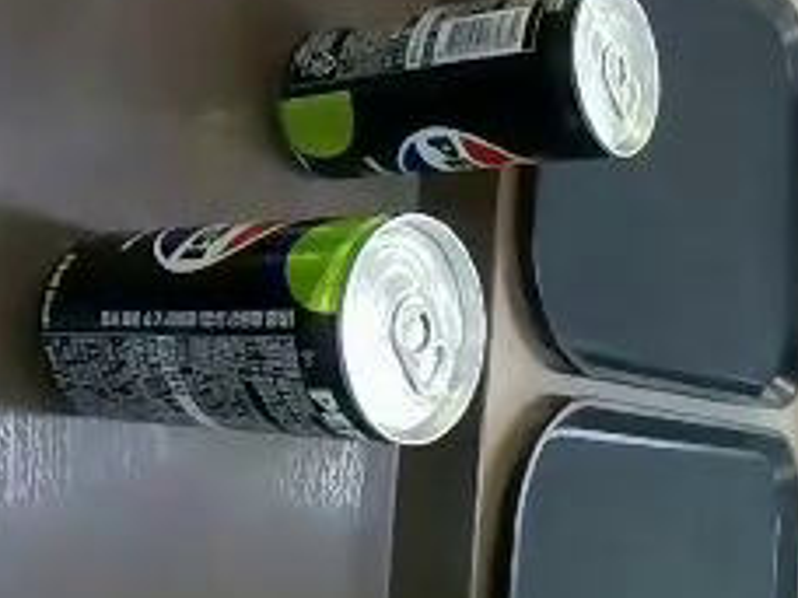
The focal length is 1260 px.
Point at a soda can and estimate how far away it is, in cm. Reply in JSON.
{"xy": [533, 78], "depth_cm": 34.3}
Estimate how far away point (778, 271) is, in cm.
78.0
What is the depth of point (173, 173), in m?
0.36
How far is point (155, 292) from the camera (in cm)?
29.3
